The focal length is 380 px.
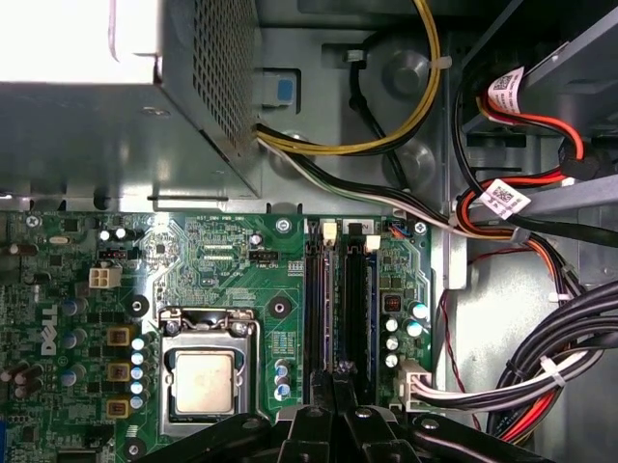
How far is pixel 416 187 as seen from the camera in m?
0.214

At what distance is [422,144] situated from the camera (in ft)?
0.707

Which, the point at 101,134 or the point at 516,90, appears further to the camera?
the point at 516,90

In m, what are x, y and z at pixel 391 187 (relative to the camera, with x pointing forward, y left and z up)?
(0.213, -0.046, 0.027)

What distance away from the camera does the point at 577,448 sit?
0.218m

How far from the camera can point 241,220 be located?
203 millimetres

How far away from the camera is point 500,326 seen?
22.0 cm

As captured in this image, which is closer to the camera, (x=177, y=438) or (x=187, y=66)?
(x=187, y=66)

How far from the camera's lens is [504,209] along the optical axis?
140mm

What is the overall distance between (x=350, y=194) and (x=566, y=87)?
4.03 inches

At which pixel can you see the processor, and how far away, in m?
(203, 381), 0.194 m

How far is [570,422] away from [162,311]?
0.783ft

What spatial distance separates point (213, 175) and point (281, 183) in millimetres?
74

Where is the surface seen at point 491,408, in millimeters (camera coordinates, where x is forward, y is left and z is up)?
(153, -74, -70)

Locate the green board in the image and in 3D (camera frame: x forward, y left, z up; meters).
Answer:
(223,260), at (0.202, 0.045, -0.013)

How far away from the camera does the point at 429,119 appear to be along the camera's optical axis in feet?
0.708

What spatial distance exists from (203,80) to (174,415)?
17.2 centimetres

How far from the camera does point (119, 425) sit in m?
0.198
